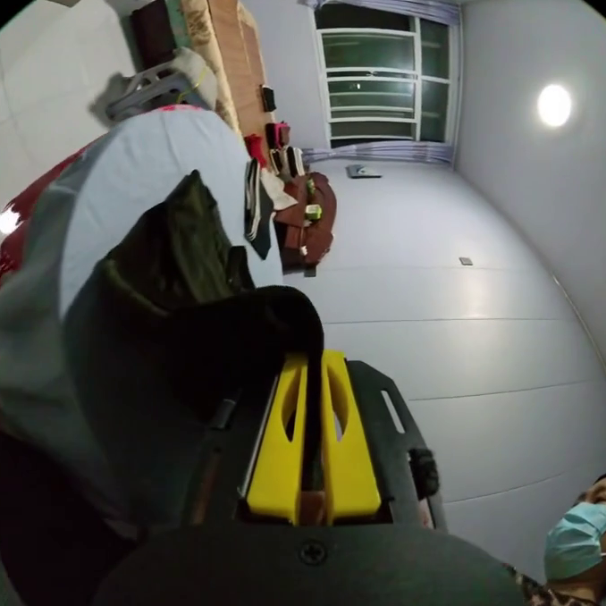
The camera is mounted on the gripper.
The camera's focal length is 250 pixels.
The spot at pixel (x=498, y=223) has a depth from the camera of 99.1 in.
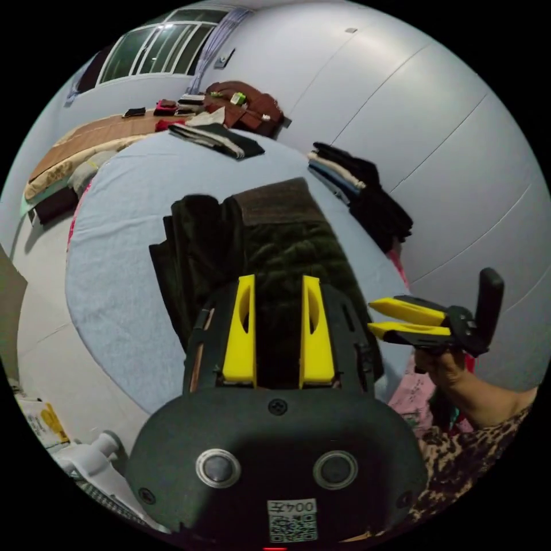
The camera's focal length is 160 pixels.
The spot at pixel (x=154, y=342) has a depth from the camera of 6.9 in.
